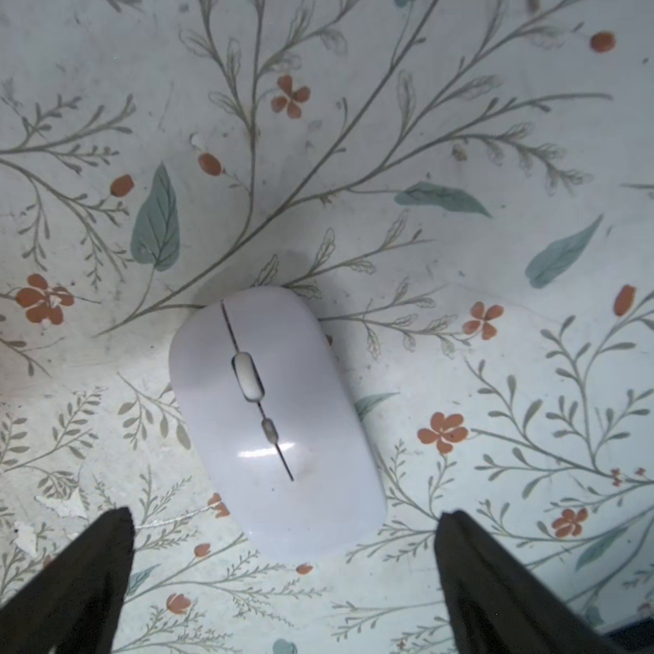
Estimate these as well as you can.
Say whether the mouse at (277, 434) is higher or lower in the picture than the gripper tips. higher
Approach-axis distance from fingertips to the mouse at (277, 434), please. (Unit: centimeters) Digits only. 3.6
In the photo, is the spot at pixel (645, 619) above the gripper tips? no
